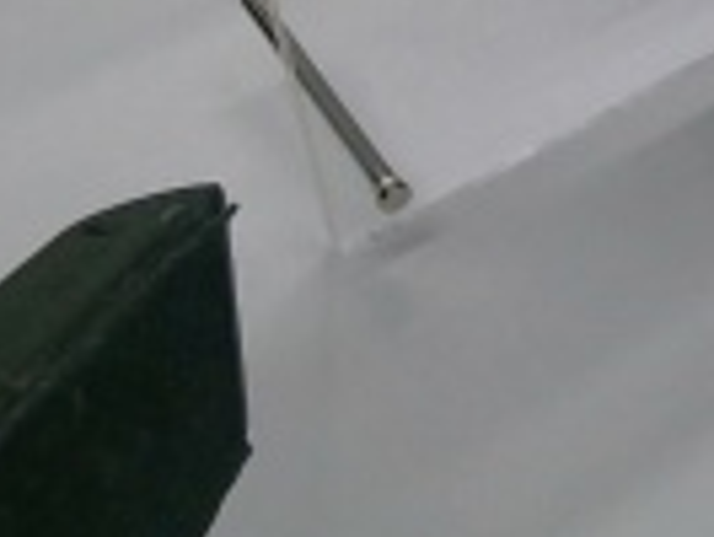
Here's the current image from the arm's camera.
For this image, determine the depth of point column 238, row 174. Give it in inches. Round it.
Maybe 11 in.
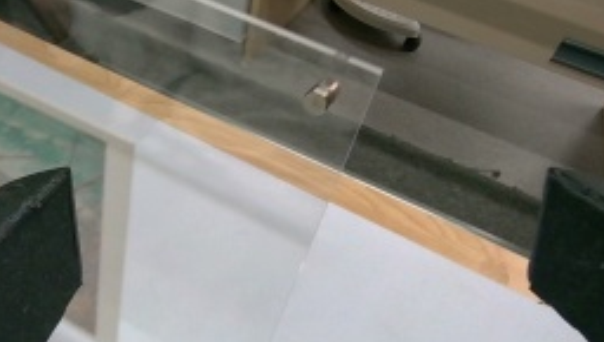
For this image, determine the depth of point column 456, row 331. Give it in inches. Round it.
Maybe 15 in.
